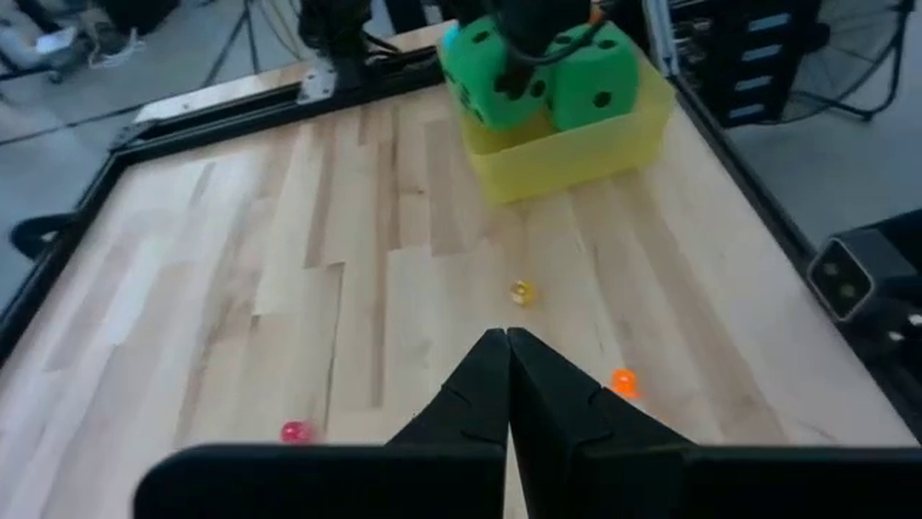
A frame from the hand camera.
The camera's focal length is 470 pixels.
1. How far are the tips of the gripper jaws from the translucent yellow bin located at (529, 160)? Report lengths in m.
0.332 m.
